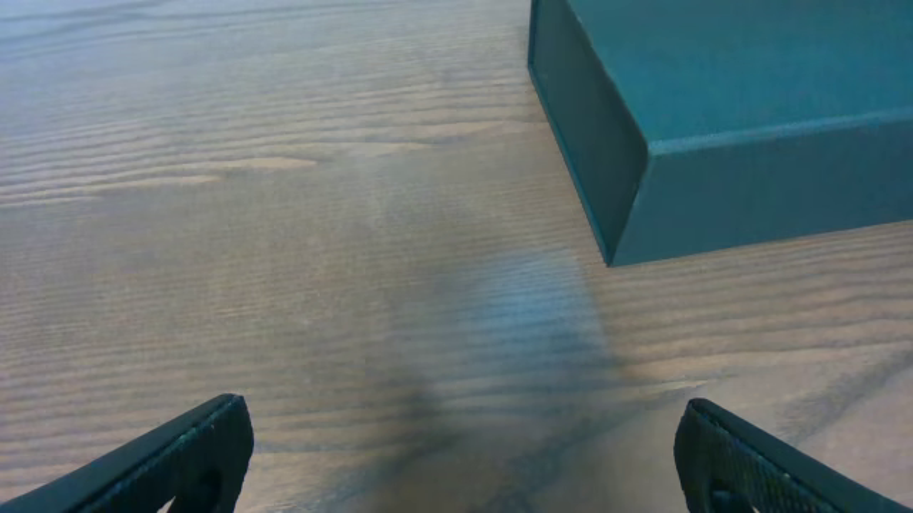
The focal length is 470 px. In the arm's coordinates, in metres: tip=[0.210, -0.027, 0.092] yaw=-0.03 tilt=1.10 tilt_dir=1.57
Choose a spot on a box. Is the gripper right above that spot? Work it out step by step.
Box: pixel (728, 104)
Going straight down, the gripper lands at: (469, 503)
Offset right in the image ≈ 0.107 m
Offset up in the image ≈ 0.129 m
Image right, in the arm's axes = (cos(yaw), sin(yaw)) = (cos(-0.03), sin(-0.03)) = (1.000, -0.030)
Image up, in the arm's axes = (-sin(yaw), cos(yaw)) = (0.030, 1.000)
Move = offset right × image right + offset up × image up = 0.107 × (1.000, -0.030) + 0.129 × (0.030, 1.000) = (0.111, 0.126) m
Goal = tip + move = (0.210, -0.027) + (0.111, 0.126) = (0.321, 0.099) m
Length of the move = √(0.111² + 0.126²) = 0.168 m
Lined up (within 0.02 m)? 0.168 ≥ 0.02, so no
